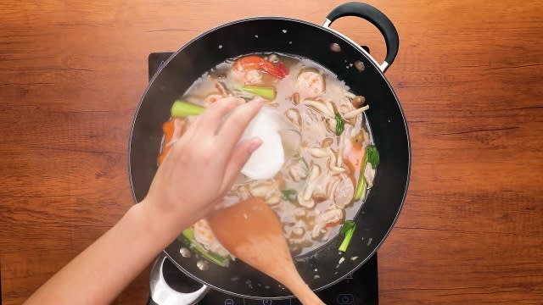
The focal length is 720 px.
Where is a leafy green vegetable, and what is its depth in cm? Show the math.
Location: (361, 180)
Endpoints: (357, 199), (374, 146)
Apparent span = √((374 - 357)² + (199 - 146)²) = 56 px
Real span ≈ 6.8 cm
Depth = focal length · real span / apparent span = 720 · 6.8 / 56 = 87.4 cm
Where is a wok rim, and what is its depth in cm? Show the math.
Location: (346, 41)
Endpoints: (201, 34), (359, 268)
Apparent span = √((359 - 201)² + (268 - 34)²) = 282 px
Real span ≈ 30.7 cm
Depth = focal length · real span / apparent span = 720 · 30.7 / 282 = 78.4 cm
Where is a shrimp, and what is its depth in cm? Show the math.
Location: (254, 69)
Endpoints: (231, 69), (286, 69)
Apparent span = 286 - 231 = 55 px
Real span ≈ 6.7 cm
Depth = focal length · real span / apparent span = 720 · 6.7 / 55 = 87.7 cm
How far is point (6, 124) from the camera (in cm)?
86.3
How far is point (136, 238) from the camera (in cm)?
72.3
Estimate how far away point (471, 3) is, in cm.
85.6
